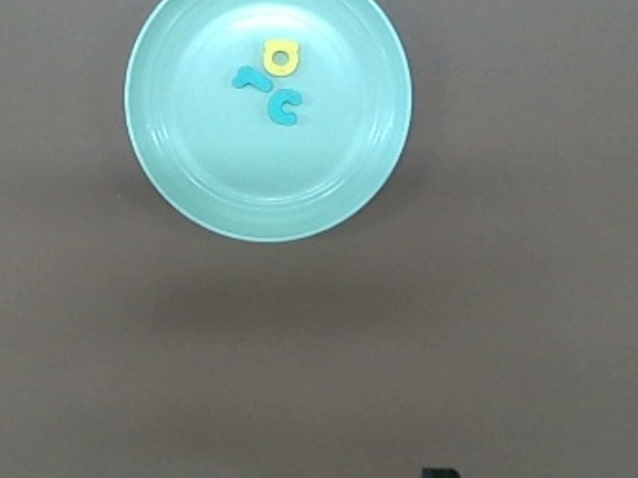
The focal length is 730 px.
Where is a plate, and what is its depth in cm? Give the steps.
Pixel: (267, 76)
Edge pixels: (125, 98), (410, 98)
Size in the image = 410 - 125 = 285 px
Real size ≈ 19.6 cm
Depth = focal length × real size / size in the image = 730 × 19.6 / 285 = 50.2 cm
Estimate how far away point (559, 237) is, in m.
0.545
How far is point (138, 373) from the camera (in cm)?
58.6
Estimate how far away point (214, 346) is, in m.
0.578
